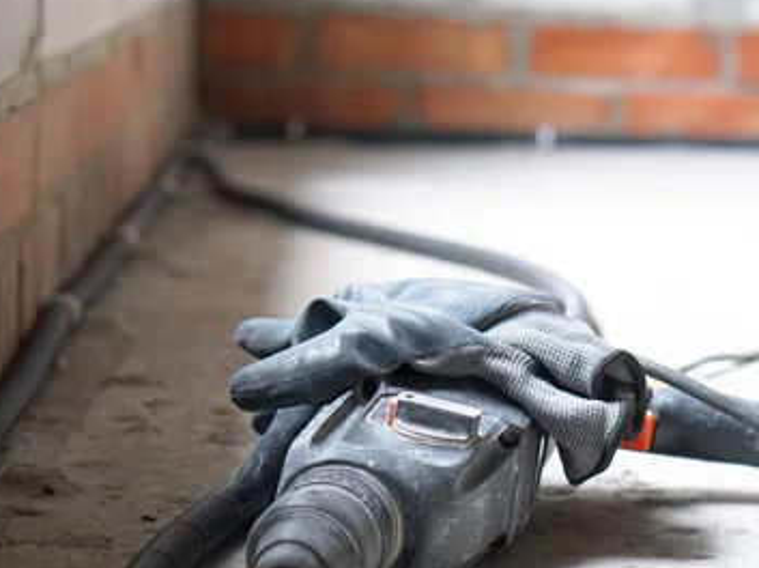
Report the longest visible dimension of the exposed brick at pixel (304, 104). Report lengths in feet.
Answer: Maybe 0.8 ft.
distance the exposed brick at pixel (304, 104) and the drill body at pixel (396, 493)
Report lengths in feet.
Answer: My estimate is 6.5 ft.
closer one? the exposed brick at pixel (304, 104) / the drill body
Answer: Closer: the drill body
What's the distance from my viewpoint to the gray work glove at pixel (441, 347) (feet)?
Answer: That's 4.2 ft.
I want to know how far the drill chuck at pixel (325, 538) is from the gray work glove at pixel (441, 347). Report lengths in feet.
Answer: My estimate is 0.5 ft.
